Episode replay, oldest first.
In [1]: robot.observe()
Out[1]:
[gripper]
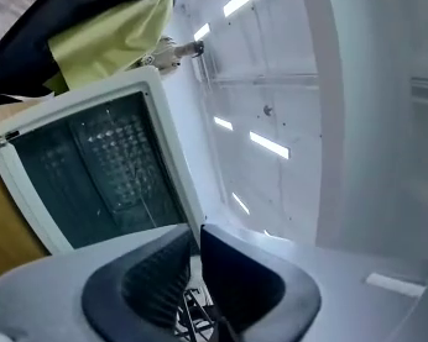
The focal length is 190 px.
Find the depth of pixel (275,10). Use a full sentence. Pixel (275,10) sits 2.25 meters from the camera.
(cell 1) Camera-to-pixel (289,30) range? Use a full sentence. The camera is separated from pixel (289,30) by 2.28 meters.
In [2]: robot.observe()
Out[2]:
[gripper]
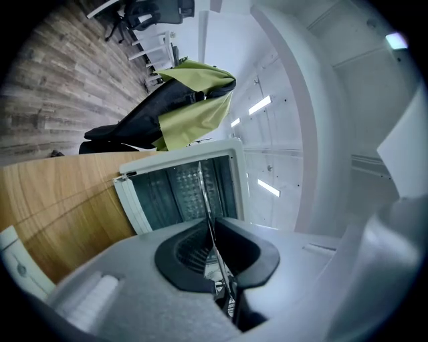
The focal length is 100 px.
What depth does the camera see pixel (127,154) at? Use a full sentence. The depth at pixel (127,154) is 0.22 meters.
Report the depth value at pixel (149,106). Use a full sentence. Pixel (149,106) lies at roughly 0.30 meters from the camera.
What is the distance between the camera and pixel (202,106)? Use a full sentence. From where the picture was taken, pixel (202,106) is about 0.43 meters away.
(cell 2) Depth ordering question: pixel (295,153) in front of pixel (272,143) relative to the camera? yes
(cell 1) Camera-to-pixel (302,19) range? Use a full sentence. The distance from the camera to pixel (302,19) is 1.99 meters.
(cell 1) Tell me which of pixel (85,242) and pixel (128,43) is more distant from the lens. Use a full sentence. Between pixel (85,242) and pixel (128,43), the one lying at greater depth is pixel (128,43).
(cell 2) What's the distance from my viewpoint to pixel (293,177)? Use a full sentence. From where the picture was taken, pixel (293,177) is about 2.55 meters away.
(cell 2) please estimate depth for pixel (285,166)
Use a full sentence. The distance between the lens and pixel (285,166) is 2.76 meters.
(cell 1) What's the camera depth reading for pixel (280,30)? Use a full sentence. The distance from the camera to pixel (280,30) is 2.43 meters.
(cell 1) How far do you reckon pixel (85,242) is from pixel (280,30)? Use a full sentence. The Euclidean distance from pixel (85,242) to pixel (280,30) measures 3.47 meters.
